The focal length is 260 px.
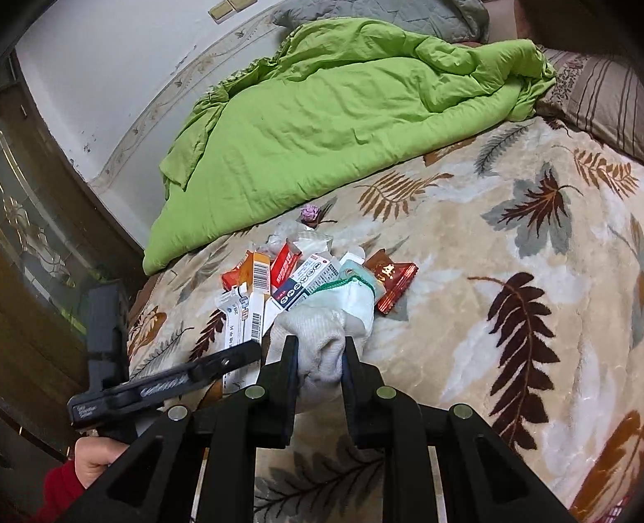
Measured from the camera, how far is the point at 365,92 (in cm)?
48.5

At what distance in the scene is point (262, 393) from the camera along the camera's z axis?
0.07 metres

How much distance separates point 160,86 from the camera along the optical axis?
2.196 ft

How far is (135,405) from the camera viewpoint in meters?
0.11

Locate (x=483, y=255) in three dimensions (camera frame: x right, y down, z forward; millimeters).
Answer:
(155, -8, 208)

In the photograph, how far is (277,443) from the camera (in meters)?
0.06

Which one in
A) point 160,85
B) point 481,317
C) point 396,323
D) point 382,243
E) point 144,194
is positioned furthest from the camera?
point 144,194

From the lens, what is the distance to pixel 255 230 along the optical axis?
0.54 meters

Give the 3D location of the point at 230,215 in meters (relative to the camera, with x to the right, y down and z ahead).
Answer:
(-0.213, -0.109, 0.558)

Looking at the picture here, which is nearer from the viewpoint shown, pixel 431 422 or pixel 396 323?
pixel 431 422

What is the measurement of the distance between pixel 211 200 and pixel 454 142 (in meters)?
0.56

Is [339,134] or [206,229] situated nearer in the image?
[339,134]

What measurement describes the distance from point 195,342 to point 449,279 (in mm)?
349

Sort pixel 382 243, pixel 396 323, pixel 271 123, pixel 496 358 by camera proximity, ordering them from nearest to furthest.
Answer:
1. pixel 496 358
2. pixel 396 323
3. pixel 382 243
4. pixel 271 123

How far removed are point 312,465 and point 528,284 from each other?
0.730 ft

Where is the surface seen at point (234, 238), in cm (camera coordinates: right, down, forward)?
(-20.0, -5.5, 56.0)

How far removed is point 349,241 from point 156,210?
1112 mm

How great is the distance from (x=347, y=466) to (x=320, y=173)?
470mm

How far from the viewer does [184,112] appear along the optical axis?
0.76m

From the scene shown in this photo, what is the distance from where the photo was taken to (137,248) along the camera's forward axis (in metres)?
1.02

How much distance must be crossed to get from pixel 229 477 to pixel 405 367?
16.3cm

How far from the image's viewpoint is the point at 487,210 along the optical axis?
0.24m

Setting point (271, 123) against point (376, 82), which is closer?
point (376, 82)
